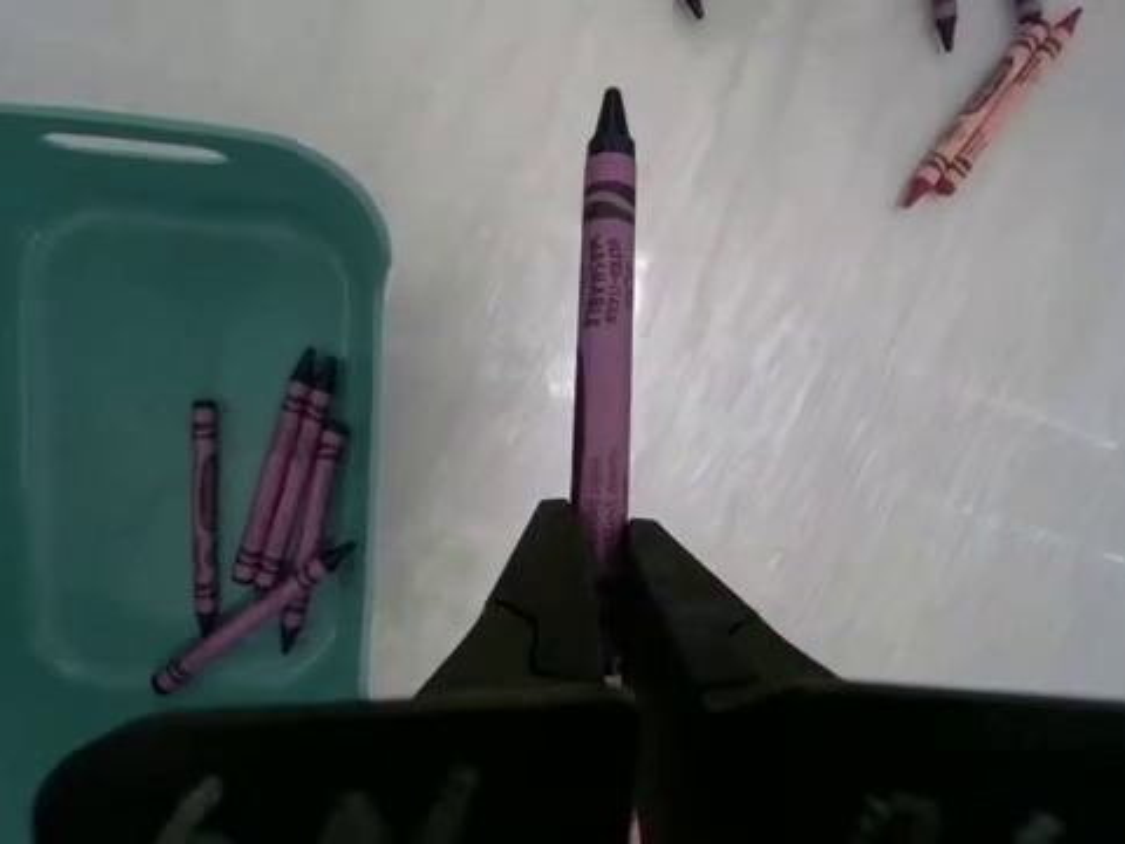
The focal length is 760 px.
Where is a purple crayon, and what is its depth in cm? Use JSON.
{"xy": [172, 678], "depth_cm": 28.9}
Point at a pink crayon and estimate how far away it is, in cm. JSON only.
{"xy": [207, 411], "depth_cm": 27.7}
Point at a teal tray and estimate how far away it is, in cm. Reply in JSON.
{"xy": [83, 268], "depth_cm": 26.6}
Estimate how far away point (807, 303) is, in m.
0.32
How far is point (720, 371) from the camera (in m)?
0.31
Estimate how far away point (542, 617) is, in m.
0.07
